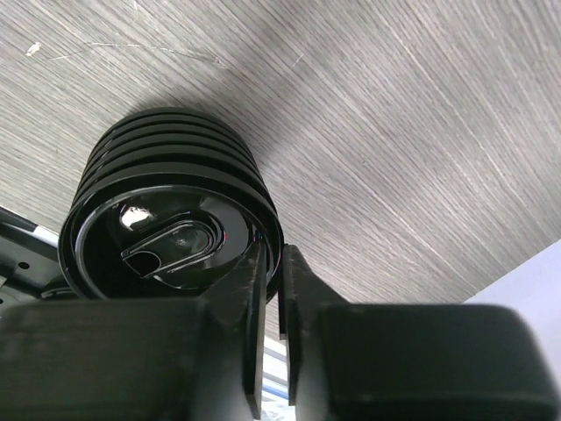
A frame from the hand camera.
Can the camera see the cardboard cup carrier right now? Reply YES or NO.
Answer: NO
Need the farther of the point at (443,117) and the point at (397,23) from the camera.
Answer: point at (443,117)
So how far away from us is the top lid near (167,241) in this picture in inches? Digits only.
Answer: 6.0
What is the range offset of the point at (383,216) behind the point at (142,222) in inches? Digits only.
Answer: 3.7
